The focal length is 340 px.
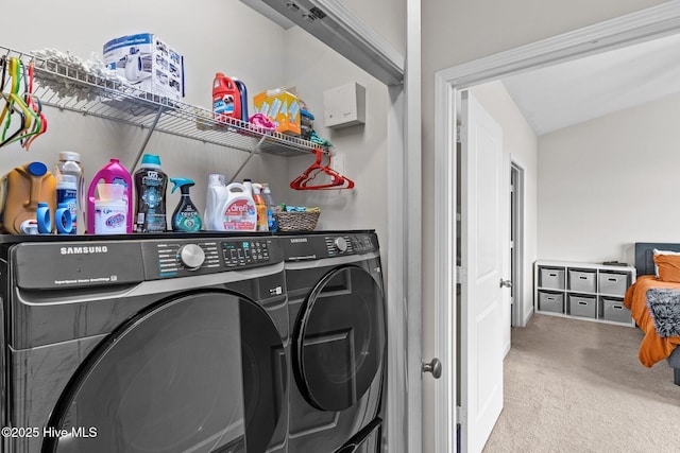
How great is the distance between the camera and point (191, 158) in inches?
57.7

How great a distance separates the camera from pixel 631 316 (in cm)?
451

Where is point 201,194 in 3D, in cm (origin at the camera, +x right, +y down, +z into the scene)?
(-61, -14, 151)

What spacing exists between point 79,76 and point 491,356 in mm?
2484

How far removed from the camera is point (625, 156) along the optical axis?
4.98 meters

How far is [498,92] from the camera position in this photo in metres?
3.29

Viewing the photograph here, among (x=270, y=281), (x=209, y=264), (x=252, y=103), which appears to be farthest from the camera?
(x=252, y=103)

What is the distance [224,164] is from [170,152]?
248mm

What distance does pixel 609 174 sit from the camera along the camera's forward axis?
5074 mm

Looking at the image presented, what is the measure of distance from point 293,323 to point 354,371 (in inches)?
13.5

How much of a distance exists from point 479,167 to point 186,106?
162 centimetres

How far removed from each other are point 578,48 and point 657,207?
4.94 meters

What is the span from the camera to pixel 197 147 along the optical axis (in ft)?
4.87

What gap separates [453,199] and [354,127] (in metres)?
0.59

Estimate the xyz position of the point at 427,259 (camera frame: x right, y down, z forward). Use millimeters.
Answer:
(420, 158, 1647)

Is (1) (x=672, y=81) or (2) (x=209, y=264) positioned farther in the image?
(1) (x=672, y=81)

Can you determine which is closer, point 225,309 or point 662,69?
point 225,309

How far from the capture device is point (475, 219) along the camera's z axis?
6.45 ft

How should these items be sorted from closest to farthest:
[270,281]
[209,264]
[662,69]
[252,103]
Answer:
[209,264], [270,281], [252,103], [662,69]

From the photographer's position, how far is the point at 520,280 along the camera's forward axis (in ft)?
14.8

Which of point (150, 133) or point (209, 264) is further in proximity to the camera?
point (150, 133)

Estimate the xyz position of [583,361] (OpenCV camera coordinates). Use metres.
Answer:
(2.42, 1.34, 3.42)

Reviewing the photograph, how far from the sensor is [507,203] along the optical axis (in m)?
3.31
